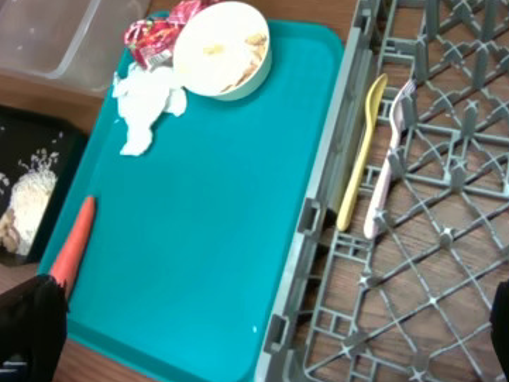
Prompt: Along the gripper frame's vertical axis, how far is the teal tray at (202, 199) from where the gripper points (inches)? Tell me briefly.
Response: Move 8.3 inches down.

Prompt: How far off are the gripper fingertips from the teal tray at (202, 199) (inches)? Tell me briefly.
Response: Close to 17.0 inches.

